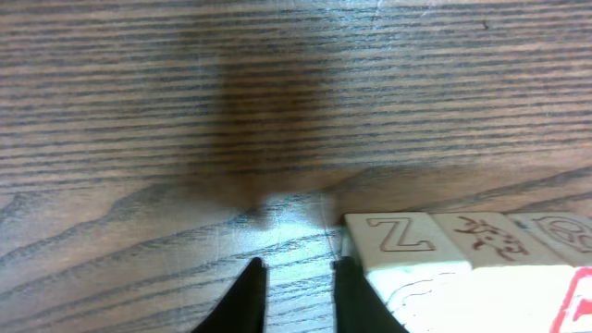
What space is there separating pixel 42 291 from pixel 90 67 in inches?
3.63

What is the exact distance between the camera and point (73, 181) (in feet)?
0.333

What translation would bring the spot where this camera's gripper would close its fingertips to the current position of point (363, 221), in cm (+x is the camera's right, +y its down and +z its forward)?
(2.4, -1.5, 1.0)

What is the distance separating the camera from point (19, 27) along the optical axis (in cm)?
8.4

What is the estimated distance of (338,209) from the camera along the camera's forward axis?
10.9 cm

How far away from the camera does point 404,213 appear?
0.362 ft

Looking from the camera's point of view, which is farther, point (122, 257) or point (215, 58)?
point (122, 257)

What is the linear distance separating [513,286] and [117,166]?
0.129m

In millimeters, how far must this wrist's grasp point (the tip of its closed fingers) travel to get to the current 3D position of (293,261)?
21

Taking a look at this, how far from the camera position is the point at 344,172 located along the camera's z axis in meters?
0.104

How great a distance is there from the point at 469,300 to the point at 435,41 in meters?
0.077

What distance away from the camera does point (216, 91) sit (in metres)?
0.093

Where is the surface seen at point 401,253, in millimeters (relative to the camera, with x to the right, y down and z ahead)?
(31, 26, 88)

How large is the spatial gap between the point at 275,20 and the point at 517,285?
10.4cm

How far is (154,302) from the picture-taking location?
121 mm

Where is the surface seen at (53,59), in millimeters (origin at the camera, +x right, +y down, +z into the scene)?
(-72, -32, 88)

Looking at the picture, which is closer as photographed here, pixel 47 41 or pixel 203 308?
pixel 47 41

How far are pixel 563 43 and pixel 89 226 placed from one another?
16.9 centimetres

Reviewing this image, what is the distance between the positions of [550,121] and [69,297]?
0.622 ft

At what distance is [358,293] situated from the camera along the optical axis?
0.069 meters

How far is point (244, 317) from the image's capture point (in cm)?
6.0

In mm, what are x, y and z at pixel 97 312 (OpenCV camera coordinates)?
(-82, 59, 122)

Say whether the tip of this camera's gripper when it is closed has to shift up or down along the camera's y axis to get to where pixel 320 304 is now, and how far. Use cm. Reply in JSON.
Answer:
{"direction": "down", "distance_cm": 2.4}

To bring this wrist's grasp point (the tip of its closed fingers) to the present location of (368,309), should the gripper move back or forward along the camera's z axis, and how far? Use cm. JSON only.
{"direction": "back", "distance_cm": 3.2}
